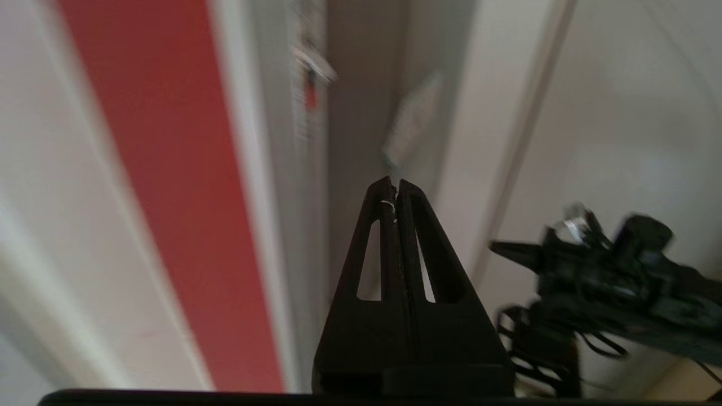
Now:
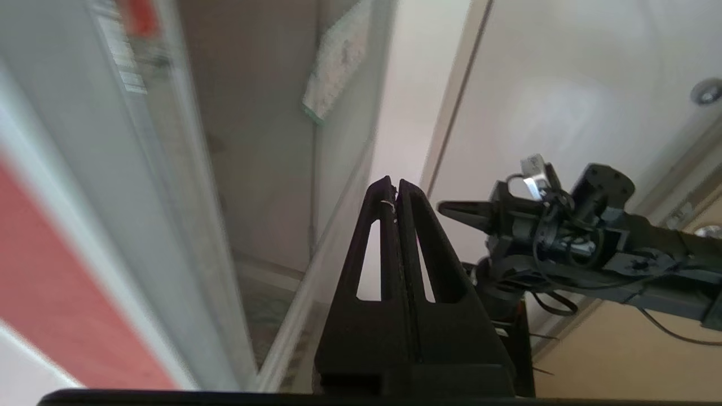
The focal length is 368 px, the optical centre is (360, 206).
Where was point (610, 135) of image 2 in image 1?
[673, 194]
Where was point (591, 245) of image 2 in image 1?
[634, 288]
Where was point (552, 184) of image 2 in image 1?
[592, 228]
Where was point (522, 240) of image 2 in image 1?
[565, 279]
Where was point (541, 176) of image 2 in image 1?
[581, 220]
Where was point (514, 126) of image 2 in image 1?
[571, 181]
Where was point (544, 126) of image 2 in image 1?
[602, 183]
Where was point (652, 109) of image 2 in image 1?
[719, 171]
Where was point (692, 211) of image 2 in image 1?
out of view
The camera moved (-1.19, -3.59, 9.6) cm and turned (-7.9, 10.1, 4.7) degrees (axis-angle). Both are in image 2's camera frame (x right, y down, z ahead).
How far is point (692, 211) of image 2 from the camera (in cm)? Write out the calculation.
In image 1: out of view, so can't triangulate
Depth by eye ≈ 66.9 cm
